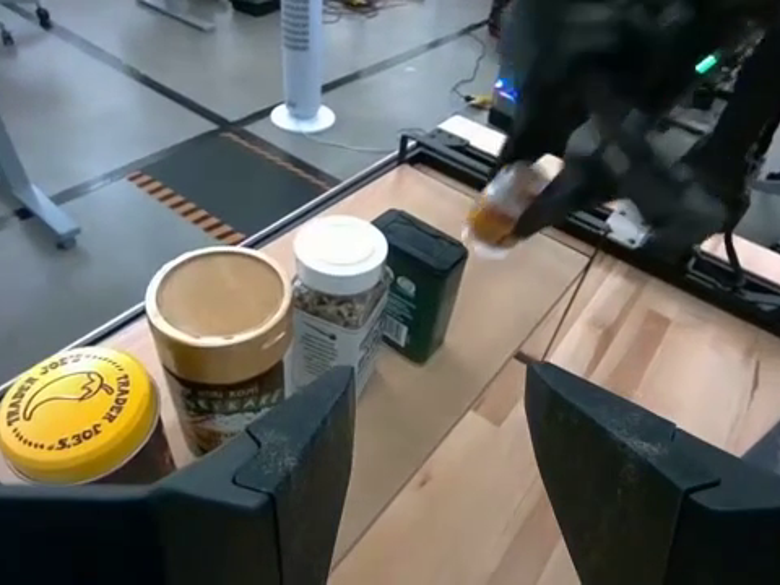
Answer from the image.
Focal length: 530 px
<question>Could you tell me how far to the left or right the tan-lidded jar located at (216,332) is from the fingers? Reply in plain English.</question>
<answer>Looks like 7.9 cm left.</answer>
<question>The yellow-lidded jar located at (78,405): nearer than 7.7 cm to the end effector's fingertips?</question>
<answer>no</answer>
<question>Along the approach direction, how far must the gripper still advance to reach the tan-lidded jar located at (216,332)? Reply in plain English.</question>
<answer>9.8 cm or so.</answer>
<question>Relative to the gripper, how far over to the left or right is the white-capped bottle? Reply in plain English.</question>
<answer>3.4 cm left, roughly.</answer>
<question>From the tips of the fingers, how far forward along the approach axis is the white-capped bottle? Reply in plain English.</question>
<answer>Looks like 13.3 cm.</answer>
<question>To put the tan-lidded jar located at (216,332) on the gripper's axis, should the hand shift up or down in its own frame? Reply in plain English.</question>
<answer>Shift down.</answer>
